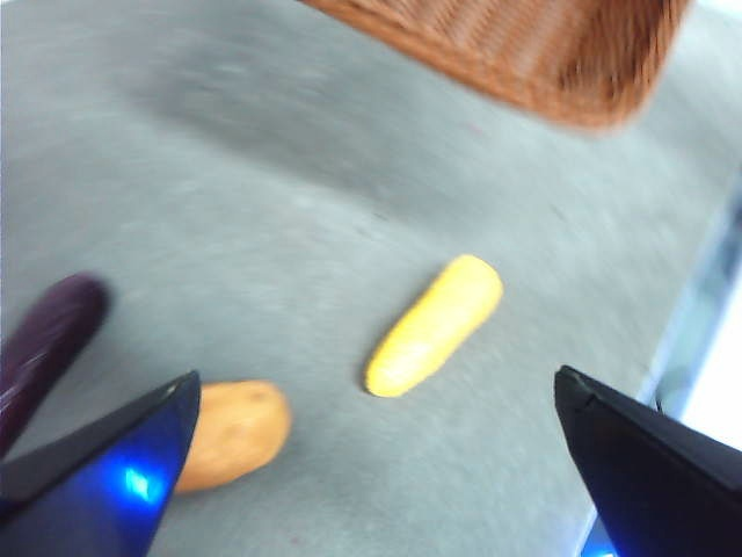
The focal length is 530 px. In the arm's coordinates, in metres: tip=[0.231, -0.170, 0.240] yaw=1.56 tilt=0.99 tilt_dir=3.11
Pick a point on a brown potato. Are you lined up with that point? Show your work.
Brown potato: pixel (244, 424)
Going straight down, the gripper lands at: (369, 550)
Offset right in the picture ≈ -0.074 m
Offset up in the picture ≈ 0.056 m
Picture right, in the arm's axes = (cos(yaw), sin(yaw)) = (cos(1.56), sin(1.56)) = (0.011, 1.000)
Picture up, in the arm's axes = (-sin(yaw), cos(yaw)) = (-1.000, 0.011)
Move = offset right · picture right + offset up · picture up = -0.074 · (0.011, 1.000) + 0.056 · (-1.000, 0.011) = (-0.057, -0.073) m
New position = tip + move = (0.231, -0.170) + (-0.057, -0.073) = (0.174, -0.243) m
Length of the move = √((-0.057)² + (-0.073)²) = 0.093 m
Lined up (within 0.02 m)? 0.093 ≥ 0.02, so no
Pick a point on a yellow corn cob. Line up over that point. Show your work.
Yellow corn cob: pixel (459, 301)
Going straight down, the gripper lands at: (369, 550)
Offset right in the picture ≈ 0.063 m
Offset up in the picture ≈ 0.157 m
Picture right, in the arm's axes = (cos(yaw), sin(yaw)) = (cos(1.56), sin(1.56)) = (0.011, 1.000)
Picture up, in the arm's axes = (-sin(yaw), cos(yaw)) = (-1.000, 0.011)
Move = offset right · picture right + offset up · picture up = 0.063 · (0.011, 1.000) + 0.157 · (-1.000, 0.011) = (-0.156, 0.065) m
New position = tip + move = (0.231, -0.170) + (-0.156, 0.065) = (0.075, -0.105) m
Length of the move = √((-0.156)² + 0.065²) = 0.169 m
Lined up to begin with (within 0.02 m)? 0.169 ≥ 0.02, so no
